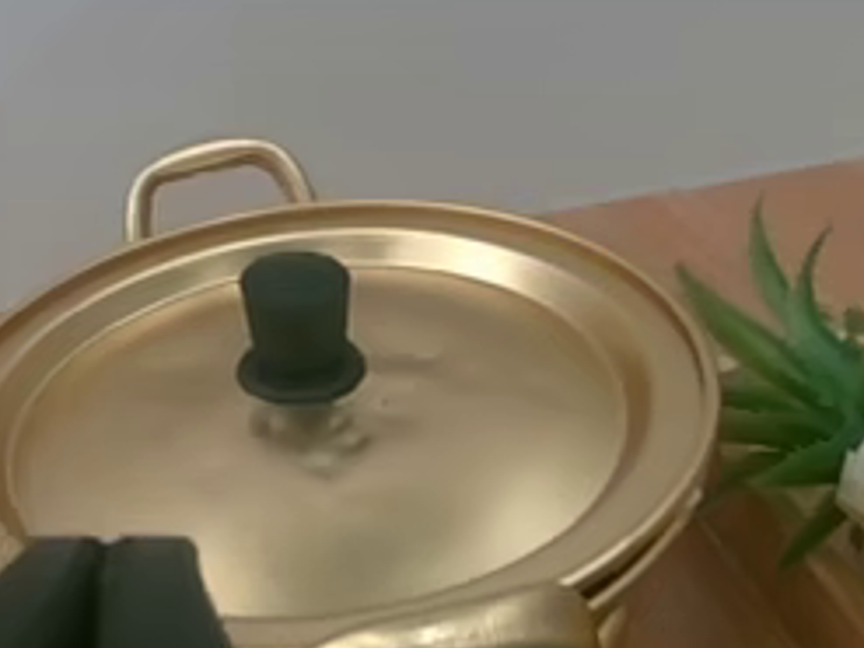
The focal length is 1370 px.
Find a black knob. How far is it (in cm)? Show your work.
Location: (306, 362)
Edge pixels: (302, 253), (302, 404)
Size in the image = 404 - 253 = 151 px
Physical size ≈ 3.1 cm
Distance from the camera = focal length * physical size / size in the image = 1370 * 3.1 / 151 = 28.1 cm
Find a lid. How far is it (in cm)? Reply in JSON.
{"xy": [390, 404], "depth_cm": 28.4}
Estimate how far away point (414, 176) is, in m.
0.507
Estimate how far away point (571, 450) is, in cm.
26.7
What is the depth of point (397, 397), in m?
0.285
